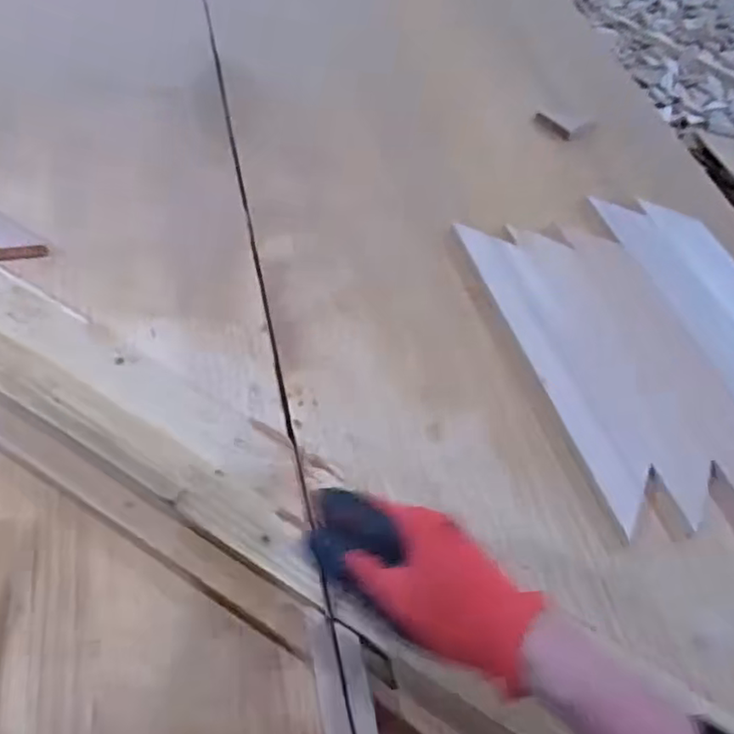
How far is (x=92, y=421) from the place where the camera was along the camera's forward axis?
0.543m

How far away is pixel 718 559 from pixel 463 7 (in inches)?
33.83

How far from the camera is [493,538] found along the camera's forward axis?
1.793ft

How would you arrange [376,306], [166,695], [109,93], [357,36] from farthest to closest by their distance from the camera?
[357,36], [109,93], [376,306], [166,695]

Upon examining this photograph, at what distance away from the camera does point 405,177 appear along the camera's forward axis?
0.819m

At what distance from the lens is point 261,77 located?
92.3cm

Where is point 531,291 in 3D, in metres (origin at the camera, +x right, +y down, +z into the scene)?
(0.177, -0.081, 0.686)

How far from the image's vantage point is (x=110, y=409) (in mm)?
559

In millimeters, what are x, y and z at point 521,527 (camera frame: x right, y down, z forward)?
(133, 139, 551)

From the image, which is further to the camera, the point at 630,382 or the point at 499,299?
the point at 499,299

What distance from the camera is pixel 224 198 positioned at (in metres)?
0.775

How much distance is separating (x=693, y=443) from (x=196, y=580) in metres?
0.455

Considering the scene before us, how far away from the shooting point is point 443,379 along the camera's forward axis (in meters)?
0.633

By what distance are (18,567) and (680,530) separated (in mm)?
554

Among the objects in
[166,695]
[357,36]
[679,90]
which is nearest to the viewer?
[166,695]

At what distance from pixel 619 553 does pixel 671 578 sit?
0.145 ft

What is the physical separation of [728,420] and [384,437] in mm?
331

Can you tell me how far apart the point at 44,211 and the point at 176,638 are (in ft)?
1.697

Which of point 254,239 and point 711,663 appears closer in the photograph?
point 711,663

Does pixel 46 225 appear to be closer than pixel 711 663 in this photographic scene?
No

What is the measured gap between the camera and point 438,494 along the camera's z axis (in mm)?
571

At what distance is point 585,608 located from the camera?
515mm

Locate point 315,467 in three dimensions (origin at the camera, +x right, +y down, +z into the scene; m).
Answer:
(-0.045, 0.087, 0.556)
